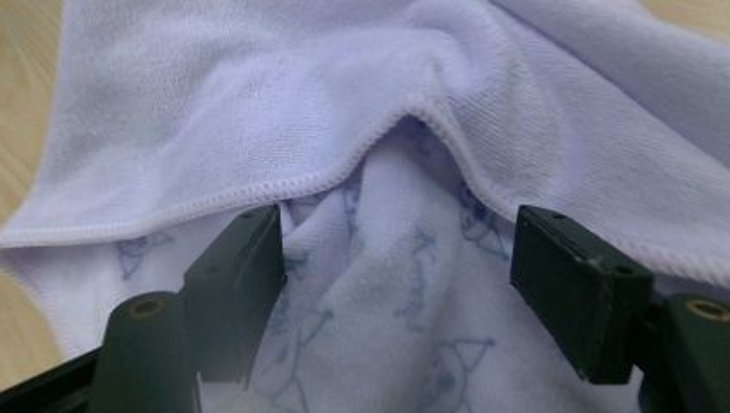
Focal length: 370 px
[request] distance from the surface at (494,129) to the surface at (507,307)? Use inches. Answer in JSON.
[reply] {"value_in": 2.1}
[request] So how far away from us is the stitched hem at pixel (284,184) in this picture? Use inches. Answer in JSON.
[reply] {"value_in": 5.0}
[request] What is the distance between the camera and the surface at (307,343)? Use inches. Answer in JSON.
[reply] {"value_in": 3.9}
